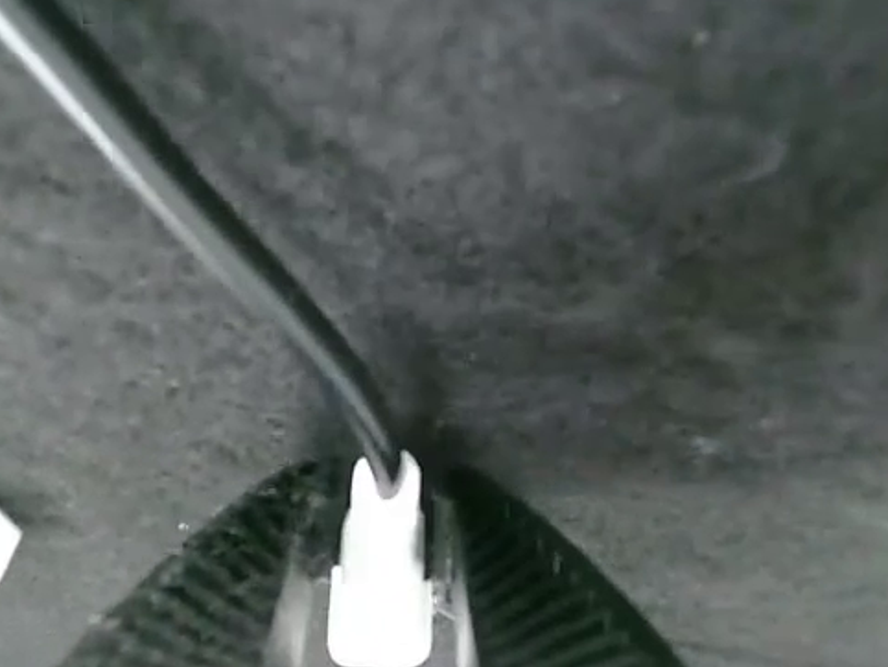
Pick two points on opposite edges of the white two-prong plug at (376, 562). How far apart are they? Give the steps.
True size ≈ 1.2 cm
Edges: (340, 560), (424, 565)
Size in the image = √((424 − 340)² + (565 − 560)²) = 84 px
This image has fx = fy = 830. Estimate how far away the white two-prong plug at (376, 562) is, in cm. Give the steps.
Distance = focal length × true size ÷ size in the image = 830 × 1.2 ÷ 84 = 11.9 cm
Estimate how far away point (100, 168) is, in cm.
8.1
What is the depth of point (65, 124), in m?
0.077
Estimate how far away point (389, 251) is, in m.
0.086
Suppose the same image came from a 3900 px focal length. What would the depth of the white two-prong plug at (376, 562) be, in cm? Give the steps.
Distance = focal length × true size ÷ size in the image = 3900 × 1.2 ÷ 84 = 55.7 cm
